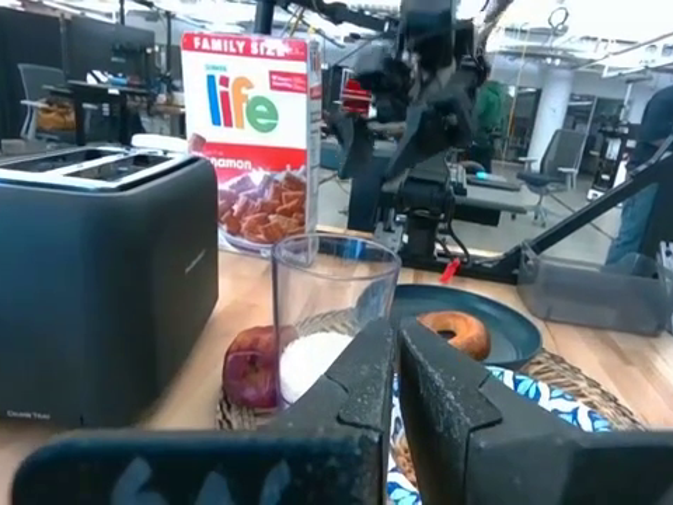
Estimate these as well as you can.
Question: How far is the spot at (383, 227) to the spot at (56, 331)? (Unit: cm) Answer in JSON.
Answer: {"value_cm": 65.7}

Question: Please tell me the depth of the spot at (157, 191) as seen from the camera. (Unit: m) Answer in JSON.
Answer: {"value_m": 0.332}

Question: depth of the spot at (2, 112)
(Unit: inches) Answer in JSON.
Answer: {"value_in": 177.0}

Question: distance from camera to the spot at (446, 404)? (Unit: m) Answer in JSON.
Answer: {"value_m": 0.065}

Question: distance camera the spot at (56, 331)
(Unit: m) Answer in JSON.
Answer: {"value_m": 0.297}

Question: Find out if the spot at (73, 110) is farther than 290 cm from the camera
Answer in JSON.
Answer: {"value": true}

